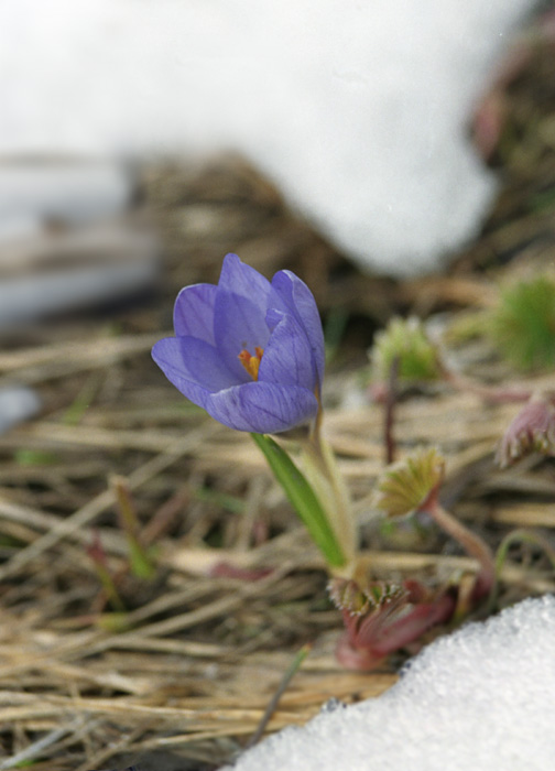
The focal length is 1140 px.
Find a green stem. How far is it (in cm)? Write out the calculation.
Pixel: (303, 500)
Opposite edges: (262, 434), (343, 566)
Apparent size = √((343 - 262)² + (566 - 434)²) = 155 px
Physical size ≈ 3.1 cm
Distance from the camera = focal length × physical size / apparent size = 1140 × 3.1 / 155 = 22.8 cm
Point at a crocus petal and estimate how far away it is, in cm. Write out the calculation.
Pixel: (303, 313)
Opposite edges: (284, 270), (320, 386)
Apparent size = √((320 - 284)² + (386 - 270)²) = 121 px
Physical size ≈ 2.3 cm
Distance from the camera = focal length × physical size / apparent size = 1140 × 2.3 / 121 = 21.7 cm
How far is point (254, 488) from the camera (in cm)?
30.6
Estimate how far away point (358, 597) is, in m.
0.217
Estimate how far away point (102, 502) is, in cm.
30.9
